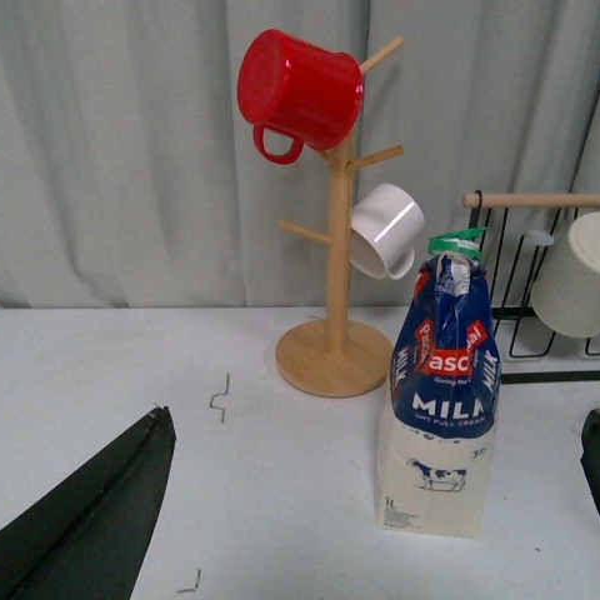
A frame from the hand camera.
| camera-to-green cap near (x=458, y=240) distance | 12 in |
| gripper lateral delta to the cup near (x=386, y=219) | right 2 in |
| the cup near (x=386, y=219) along-axis offset from the fingertips | 15 in |
| sideways offset of the green cap near (x=458, y=240) from fingertips | right 3 in |
